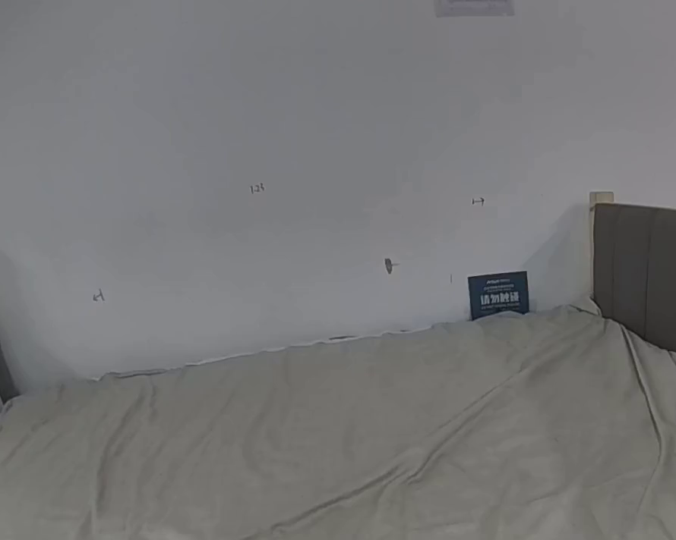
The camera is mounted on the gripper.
**From where this photo was taken, how far away is point 567,324?**
3.1 feet

**From where this photo was taken, how far away is point 99,270?**
4.5 feet

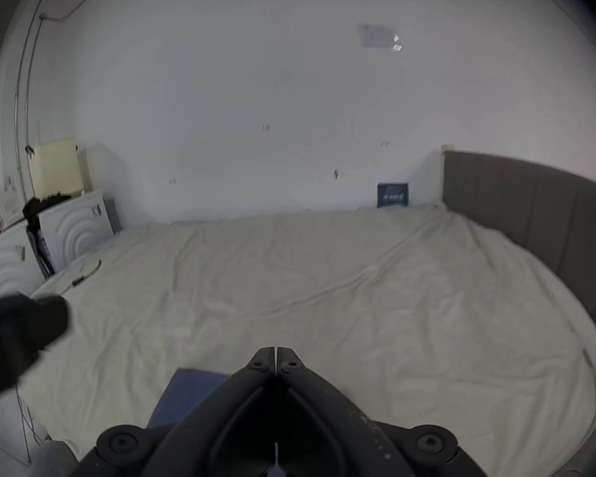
**From where this photo was taken, how far away is point 391,220?**
2.8 feet

**From where this photo was taken, how far away is point 402,304?**
1.3 feet

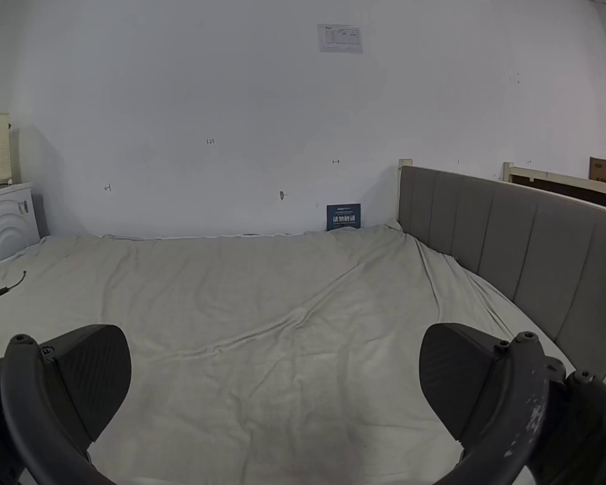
**From where this photo was taken, how far away is point 333,244?**
3.5 feet

**From where this photo was taken, how far away is point 253,323?**
1.9 feet

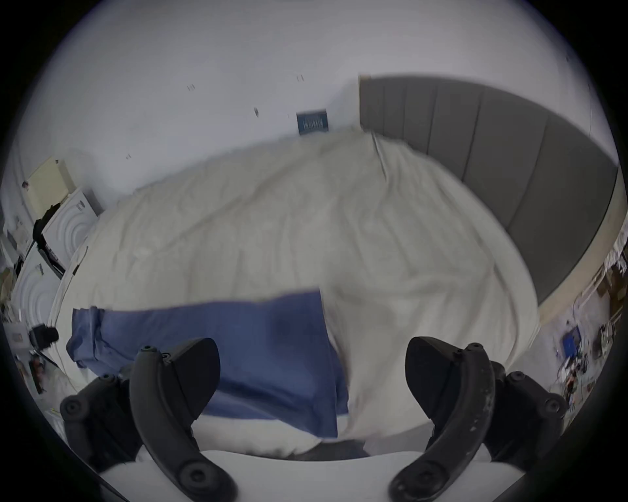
**From where this photo was taken, how far away is point 209,287?**
1.0 feet

**From where this photo was taken, how far away is point 471,195?**
1.0 feet

